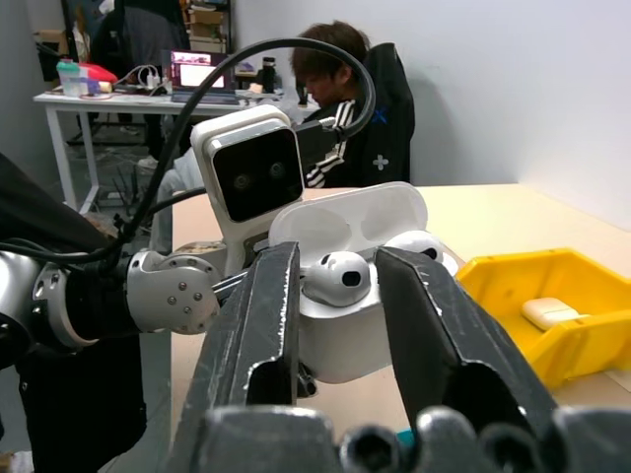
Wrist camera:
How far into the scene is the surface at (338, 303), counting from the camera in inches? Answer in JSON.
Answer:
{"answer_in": 5.2}
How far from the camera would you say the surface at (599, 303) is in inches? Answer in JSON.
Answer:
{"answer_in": 15.9}
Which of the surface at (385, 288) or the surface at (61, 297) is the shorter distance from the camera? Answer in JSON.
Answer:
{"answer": "surface at (385, 288)"}
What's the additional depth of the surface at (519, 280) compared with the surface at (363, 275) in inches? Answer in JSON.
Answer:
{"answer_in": 11.3}
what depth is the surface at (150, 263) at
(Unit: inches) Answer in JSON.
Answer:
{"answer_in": 10.1}
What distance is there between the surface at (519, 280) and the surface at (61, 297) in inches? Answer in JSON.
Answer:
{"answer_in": 16.6}
